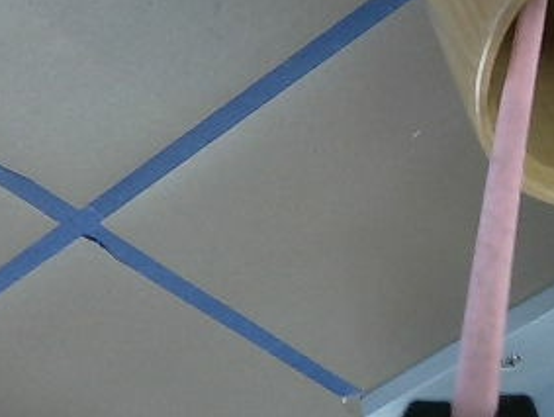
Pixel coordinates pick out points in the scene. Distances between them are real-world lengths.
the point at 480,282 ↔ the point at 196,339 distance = 295 mm
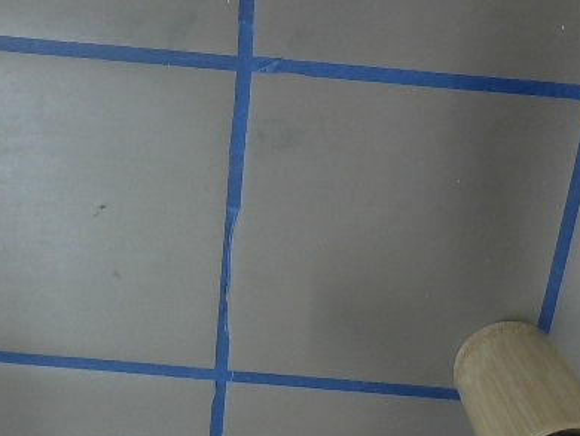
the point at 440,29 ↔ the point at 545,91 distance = 83 mm
